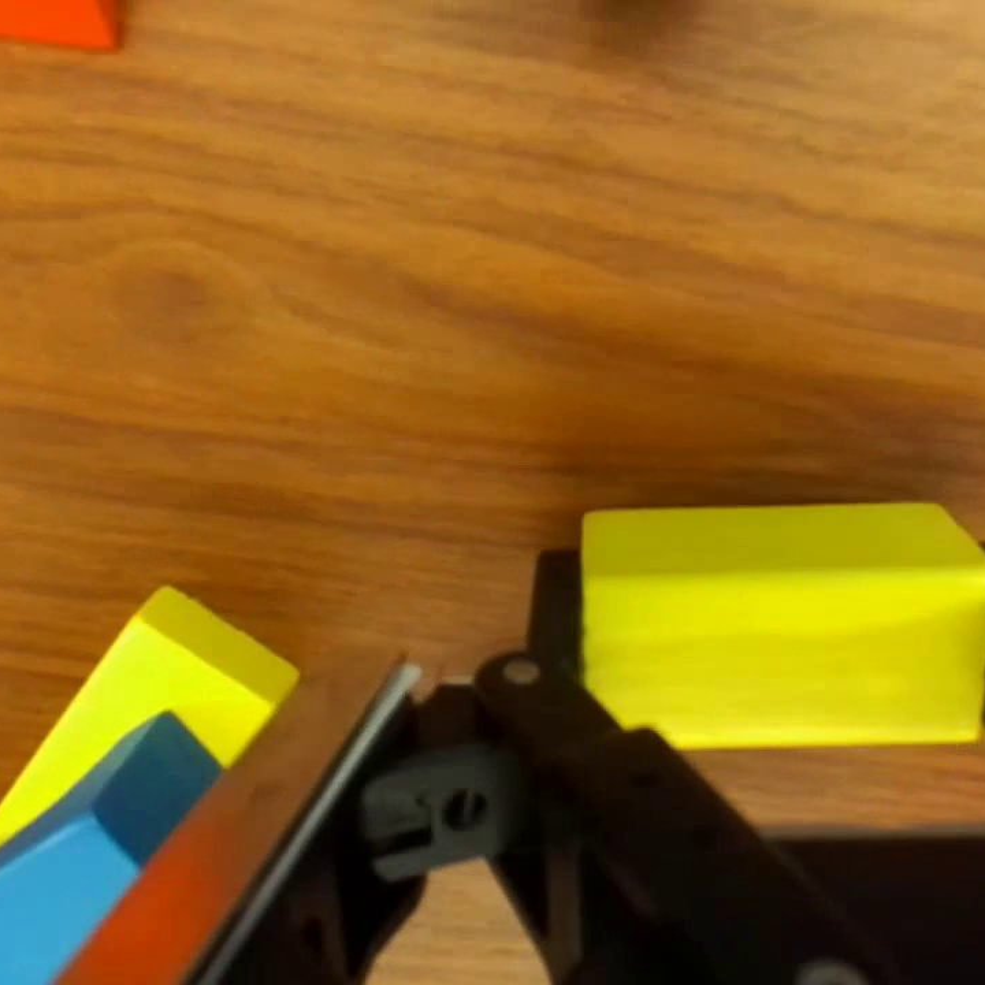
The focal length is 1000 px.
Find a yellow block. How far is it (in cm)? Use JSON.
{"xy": [791, 658], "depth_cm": 14.8}
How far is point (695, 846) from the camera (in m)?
0.085
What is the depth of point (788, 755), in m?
0.193
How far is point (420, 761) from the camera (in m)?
0.112
